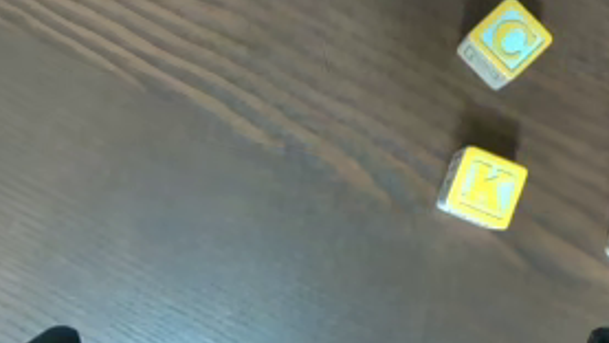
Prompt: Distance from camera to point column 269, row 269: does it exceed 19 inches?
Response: nope

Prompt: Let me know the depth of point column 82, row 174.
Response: It's roughly 14.1 inches from the lens.

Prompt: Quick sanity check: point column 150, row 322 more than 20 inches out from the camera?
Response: nope

